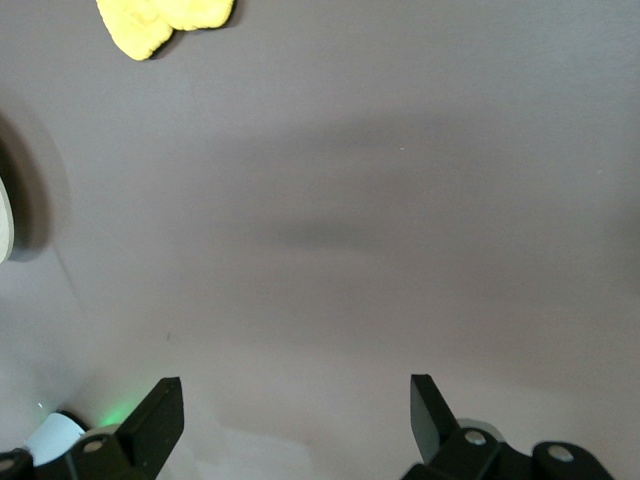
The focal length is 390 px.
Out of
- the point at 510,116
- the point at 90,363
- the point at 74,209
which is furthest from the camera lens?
the point at 90,363

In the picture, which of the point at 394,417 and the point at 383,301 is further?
the point at 394,417

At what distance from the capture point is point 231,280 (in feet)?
1.760

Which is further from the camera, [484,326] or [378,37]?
[484,326]

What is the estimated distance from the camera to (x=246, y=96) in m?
0.428

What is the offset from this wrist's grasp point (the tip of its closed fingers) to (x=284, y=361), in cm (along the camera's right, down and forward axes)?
(-4.4, 11.3, 39.3)

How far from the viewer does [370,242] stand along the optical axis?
1.440ft

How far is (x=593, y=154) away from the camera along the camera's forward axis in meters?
0.333

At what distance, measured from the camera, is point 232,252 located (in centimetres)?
51.7

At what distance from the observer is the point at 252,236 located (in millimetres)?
496

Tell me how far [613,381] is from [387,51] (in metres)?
0.405

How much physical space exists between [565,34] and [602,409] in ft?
1.243

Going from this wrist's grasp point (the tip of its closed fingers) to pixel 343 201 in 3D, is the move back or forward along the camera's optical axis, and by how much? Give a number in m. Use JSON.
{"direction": "forward", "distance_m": 0.269}

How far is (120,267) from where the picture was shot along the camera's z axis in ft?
2.004

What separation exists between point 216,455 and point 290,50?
0.688 meters

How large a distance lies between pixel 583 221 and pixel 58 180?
27.27 inches

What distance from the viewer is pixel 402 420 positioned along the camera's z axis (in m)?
0.518

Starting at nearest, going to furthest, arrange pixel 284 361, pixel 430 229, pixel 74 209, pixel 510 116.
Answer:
1. pixel 510 116
2. pixel 430 229
3. pixel 284 361
4. pixel 74 209

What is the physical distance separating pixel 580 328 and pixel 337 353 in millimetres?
280

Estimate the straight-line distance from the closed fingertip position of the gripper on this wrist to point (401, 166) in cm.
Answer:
28.4

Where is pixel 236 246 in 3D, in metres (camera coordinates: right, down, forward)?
(-0.113, 0.006, 0.511)

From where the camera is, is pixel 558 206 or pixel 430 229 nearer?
pixel 558 206

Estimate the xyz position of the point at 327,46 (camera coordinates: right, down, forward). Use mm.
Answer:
(5, -192, 379)

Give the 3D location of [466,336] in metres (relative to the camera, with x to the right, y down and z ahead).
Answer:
(0.164, 0.108, 0.439)

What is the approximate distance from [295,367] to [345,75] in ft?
1.280

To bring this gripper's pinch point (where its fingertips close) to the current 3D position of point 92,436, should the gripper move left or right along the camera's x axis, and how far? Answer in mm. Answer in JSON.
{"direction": "left", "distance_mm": 54}

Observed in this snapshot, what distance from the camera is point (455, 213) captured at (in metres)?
0.393
